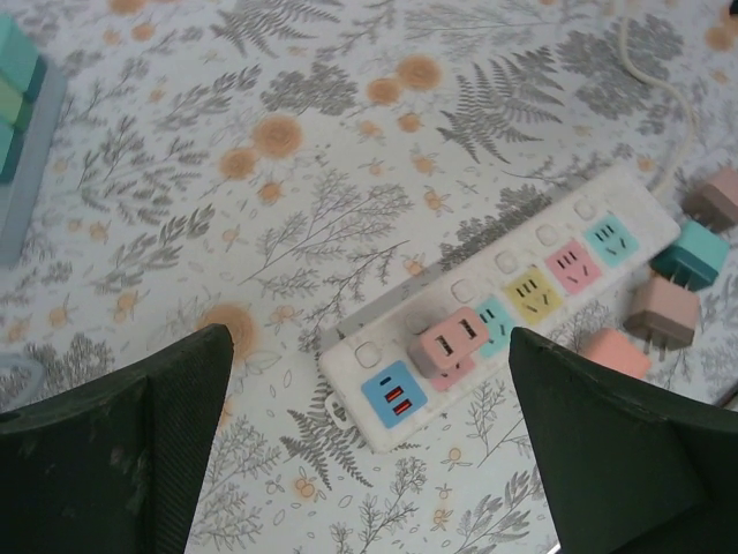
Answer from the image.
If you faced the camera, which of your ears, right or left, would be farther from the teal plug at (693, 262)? Right
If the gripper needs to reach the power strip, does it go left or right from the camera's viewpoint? Right
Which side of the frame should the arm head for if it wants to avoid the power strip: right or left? Left
